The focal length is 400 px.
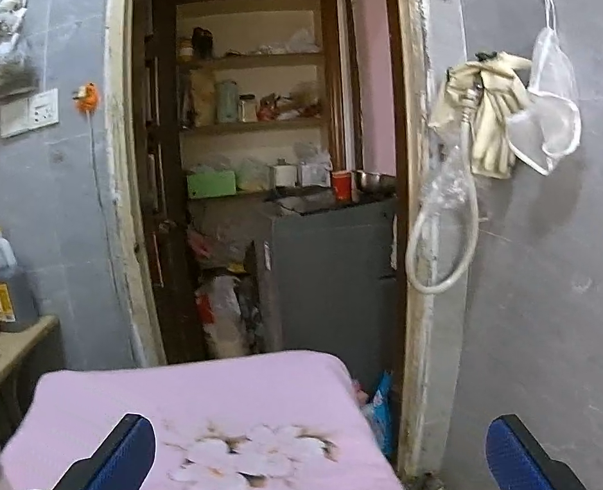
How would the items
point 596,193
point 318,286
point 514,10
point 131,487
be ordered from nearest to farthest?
point 131,487
point 596,193
point 514,10
point 318,286

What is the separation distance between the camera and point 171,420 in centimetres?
45.1

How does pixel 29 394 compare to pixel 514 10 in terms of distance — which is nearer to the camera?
pixel 514 10

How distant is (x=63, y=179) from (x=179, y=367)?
556 millimetres

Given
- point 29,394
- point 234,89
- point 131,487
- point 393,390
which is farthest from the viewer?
point 234,89

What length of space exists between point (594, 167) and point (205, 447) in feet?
2.302

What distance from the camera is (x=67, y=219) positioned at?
0.816 meters

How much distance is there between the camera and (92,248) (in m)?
0.841

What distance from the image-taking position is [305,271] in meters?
1.299

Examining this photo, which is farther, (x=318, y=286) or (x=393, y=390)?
(x=318, y=286)

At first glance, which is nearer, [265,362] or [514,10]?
[265,362]

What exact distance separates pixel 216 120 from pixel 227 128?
0.075 metres

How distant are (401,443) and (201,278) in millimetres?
1285

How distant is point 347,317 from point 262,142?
124.0 cm

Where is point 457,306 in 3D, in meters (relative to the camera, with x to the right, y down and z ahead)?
(0.414, 0.154, 0.982)

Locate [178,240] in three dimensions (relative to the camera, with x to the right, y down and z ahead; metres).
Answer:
(-0.542, -0.030, 1.687)

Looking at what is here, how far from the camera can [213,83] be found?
2.017m

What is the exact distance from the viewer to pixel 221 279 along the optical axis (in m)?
1.914

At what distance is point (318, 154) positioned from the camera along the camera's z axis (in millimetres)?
2128

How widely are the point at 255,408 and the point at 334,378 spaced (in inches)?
4.79

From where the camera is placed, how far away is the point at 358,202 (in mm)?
1335

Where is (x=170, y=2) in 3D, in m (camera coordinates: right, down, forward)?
(-0.574, -1.090, 1.440)

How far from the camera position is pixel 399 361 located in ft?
3.768
